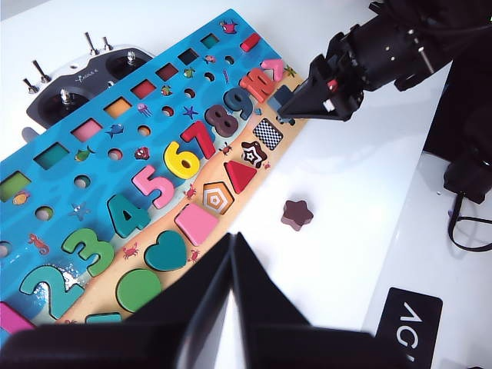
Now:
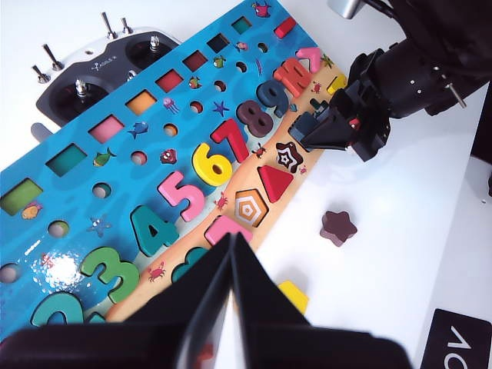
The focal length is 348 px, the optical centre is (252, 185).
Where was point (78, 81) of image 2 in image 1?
[62, 91]
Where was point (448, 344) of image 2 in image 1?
[401, 318]
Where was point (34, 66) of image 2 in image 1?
[24, 79]
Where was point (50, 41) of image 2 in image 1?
[39, 58]
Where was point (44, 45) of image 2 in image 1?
[34, 61]
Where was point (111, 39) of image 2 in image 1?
[93, 55]
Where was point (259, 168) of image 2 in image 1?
[225, 164]
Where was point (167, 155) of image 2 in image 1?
[141, 152]
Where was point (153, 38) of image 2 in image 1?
[129, 53]
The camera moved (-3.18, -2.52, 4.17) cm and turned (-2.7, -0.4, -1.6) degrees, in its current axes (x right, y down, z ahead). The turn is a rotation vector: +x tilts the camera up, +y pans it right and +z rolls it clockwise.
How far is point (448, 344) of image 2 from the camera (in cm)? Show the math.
In image 1: (401, 318)
Lens distortion: small
Without the rotation = (401, 318) rotated by (2.7, 0.4, 1.6) degrees = (398, 304)
Parallax in x = 398 - 448 = -50 px
Pixels from centre = 398 - 252 = 146 px
Depth = (focal length * move right - pixels from centre * move ahead) / parallax = (348 * (-3.18) - 146 * 4.17) / (-50) = (-1106.64 - 608.82) / (-50) = -1715.46 / (-50) = 34.3 cm
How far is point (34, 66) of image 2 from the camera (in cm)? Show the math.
In image 1: (24, 79)
Lens distortion: small
Without the rotation = (24, 79) rotated by (2.7, 0.4, 1.6) degrees = (27, 55)
Parallax in y = 55 - 66 = -11 px
Pixels from centre = 55 - 185 = -130 px
Depth = (focal length * move down - pixels from centre * move ahead) / parallax = (348 * (-2.52) - (-130) * 4.17) / (-11) = (-876.96 - (-542.1)) / (-11) = -334.86 / (-11) = 30.4 cm
